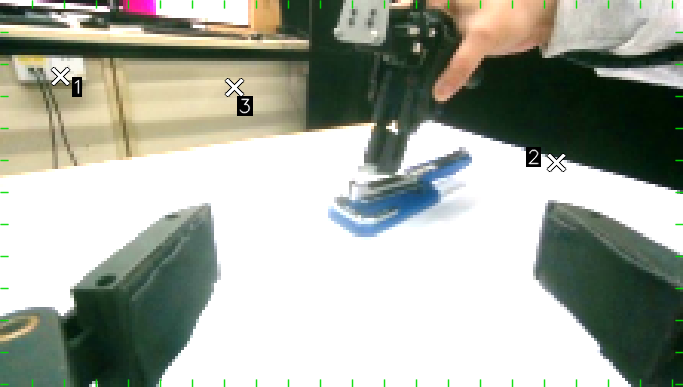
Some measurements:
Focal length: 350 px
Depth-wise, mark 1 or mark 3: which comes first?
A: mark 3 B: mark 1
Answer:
B
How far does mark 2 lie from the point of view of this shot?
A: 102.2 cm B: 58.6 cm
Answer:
B
